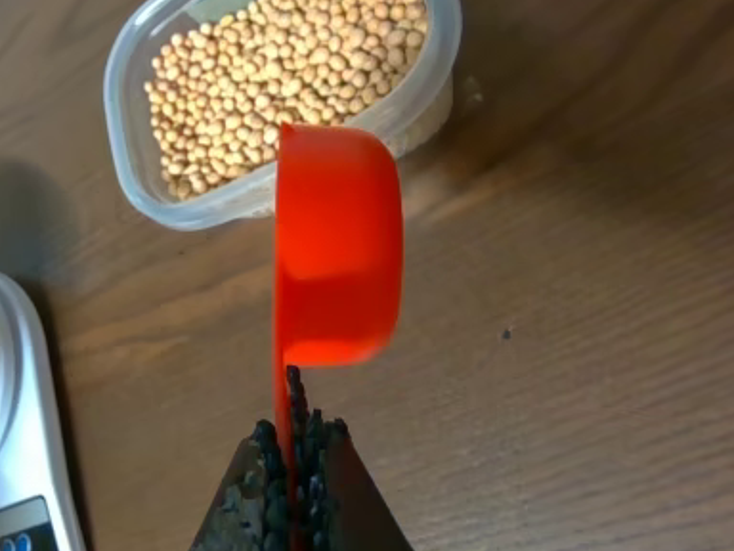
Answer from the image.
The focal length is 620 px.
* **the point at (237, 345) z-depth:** 31.6 centimetres.
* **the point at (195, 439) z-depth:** 31.8 centimetres.
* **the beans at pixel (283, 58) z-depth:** 27.2 centimetres.
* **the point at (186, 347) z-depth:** 32.8 centimetres.
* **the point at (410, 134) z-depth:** 27.2 centimetres.
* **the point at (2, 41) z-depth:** 43.6 centimetres.
